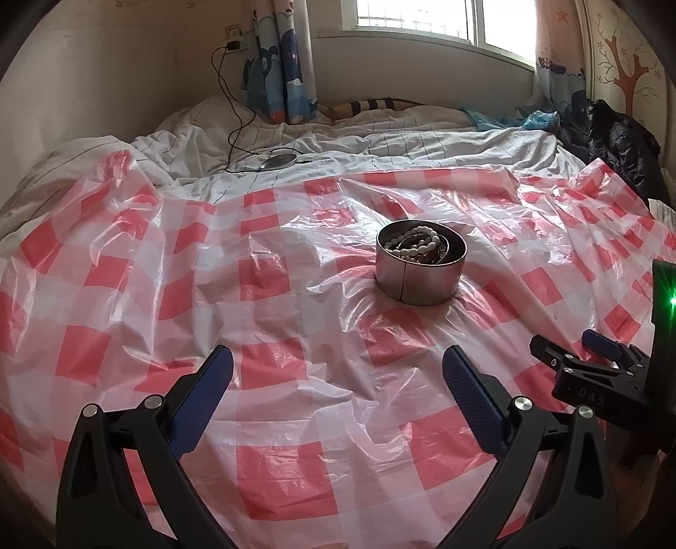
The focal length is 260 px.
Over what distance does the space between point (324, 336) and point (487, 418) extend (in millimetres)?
173

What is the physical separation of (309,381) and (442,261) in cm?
17.5

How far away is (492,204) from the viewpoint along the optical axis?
0.40 m

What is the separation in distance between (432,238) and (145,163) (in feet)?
1.68

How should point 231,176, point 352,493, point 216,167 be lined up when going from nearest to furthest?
point 352,493 < point 231,176 < point 216,167

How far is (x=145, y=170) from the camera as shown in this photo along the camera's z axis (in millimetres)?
370

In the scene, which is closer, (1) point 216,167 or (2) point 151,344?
(2) point 151,344

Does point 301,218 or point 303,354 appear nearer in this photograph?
point 303,354

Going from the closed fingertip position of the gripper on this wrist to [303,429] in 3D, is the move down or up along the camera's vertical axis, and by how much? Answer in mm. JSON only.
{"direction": "down", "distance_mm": 71}

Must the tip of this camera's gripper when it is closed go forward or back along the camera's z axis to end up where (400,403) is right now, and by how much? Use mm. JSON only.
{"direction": "forward", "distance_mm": 42}

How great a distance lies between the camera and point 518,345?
190mm

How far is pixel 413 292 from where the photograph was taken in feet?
0.81

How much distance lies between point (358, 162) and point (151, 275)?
523mm

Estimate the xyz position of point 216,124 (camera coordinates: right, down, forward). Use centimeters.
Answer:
(-37.4, -47.3, 66.3)

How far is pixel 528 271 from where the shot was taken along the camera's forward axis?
0.843 ft

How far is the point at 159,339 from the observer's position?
0.748ft

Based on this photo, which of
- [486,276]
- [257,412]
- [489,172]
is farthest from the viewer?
[489,172]

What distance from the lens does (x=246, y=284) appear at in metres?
0.28

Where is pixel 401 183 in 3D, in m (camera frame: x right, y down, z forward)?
(0.121, -0.167, 0.450)

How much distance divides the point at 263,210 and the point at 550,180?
0.72 m

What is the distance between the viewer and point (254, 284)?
0.28 metres

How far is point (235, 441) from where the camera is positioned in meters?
0.14

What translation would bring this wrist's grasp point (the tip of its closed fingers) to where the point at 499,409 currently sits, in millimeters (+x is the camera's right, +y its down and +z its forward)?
(52, 8, -68)

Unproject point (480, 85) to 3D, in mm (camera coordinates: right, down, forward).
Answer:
(684, -888, 841)

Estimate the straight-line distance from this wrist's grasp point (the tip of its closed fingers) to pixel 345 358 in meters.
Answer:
0.09

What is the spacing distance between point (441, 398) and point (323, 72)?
1143 mm

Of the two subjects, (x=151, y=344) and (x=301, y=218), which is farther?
(x=301, y=218)
